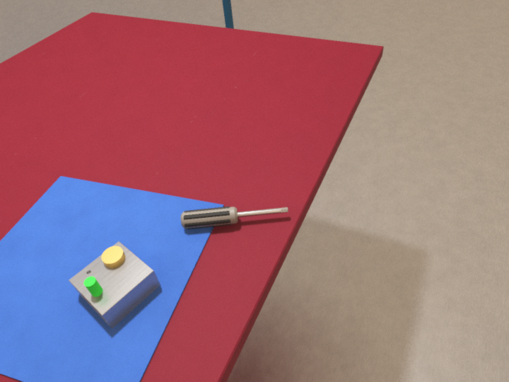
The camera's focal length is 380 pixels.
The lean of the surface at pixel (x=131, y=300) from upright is 0 degrees.
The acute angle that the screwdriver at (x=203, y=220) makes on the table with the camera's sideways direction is 4 degrees.
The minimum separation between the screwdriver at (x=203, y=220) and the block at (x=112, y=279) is 77 mm.
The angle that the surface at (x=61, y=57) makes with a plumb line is 90 degrees.
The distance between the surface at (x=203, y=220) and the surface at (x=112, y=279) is 140 mm.
